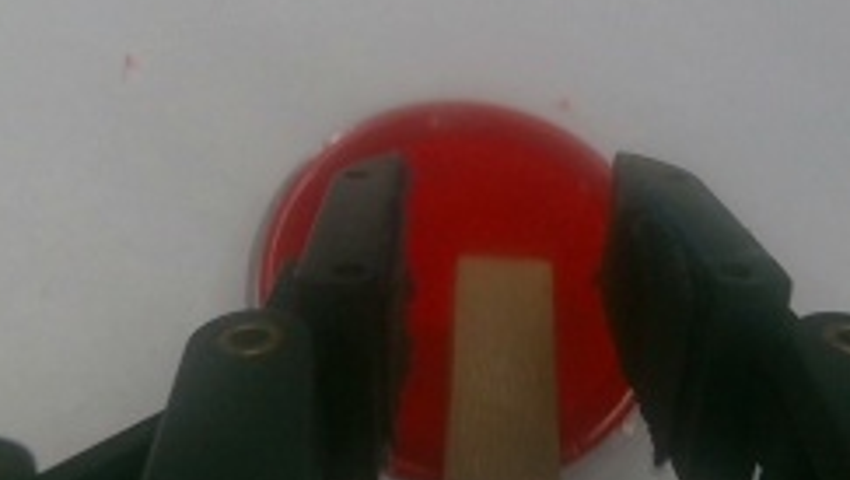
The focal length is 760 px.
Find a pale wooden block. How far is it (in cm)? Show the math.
Pixel: (501, 383)
Endpoints: (452, 390), (554, 390)
Span in the image = 554 - 452 = 102 px
True span ~ 1.2 cm
Depth = focal length * true span / span in the image = 760 * 1.2 / 102 = 8.9 cm
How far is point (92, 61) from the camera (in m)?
0.17
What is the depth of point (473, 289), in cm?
10.1
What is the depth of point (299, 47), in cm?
18.1
